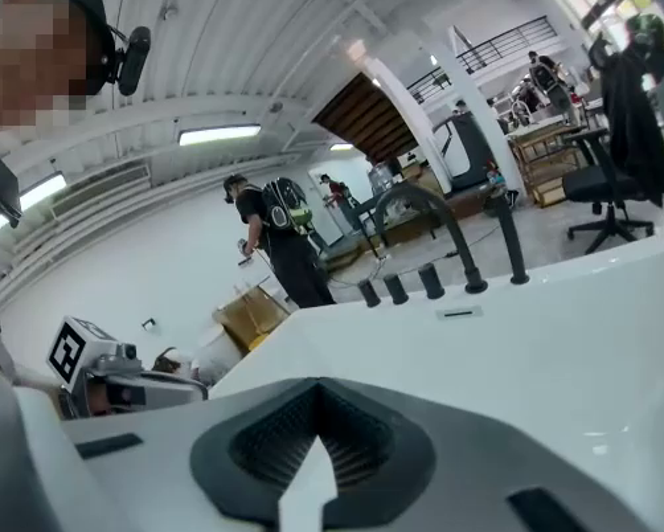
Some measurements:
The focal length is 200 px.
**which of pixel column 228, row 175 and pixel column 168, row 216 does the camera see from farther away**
Pixel column 228, row 175 is the farther one.

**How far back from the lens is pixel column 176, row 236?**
2.44m, roughly.

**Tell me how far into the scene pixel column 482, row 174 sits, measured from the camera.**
2.30m or so.

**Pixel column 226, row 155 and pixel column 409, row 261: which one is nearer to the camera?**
The nearer one is pixel column 409, row 261.

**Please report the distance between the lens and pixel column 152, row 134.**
1.48m, roughly.

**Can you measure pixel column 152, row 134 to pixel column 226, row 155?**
Roughly 1.44m in a straight line.

